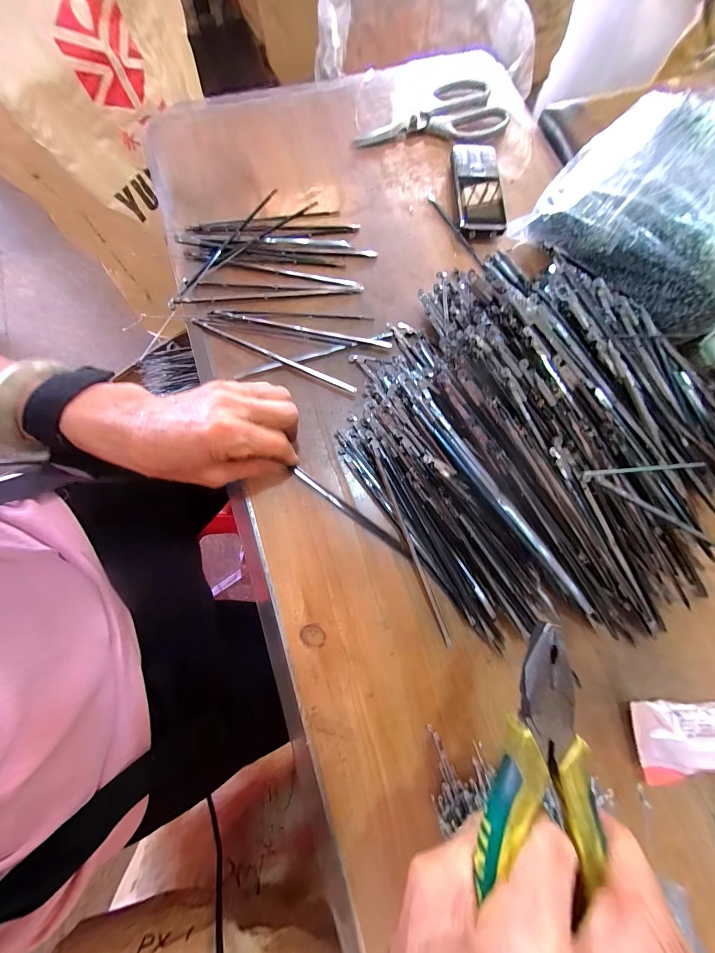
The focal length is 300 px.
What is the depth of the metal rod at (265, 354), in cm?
30.0
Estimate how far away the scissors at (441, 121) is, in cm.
37.3
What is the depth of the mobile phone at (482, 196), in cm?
34.5
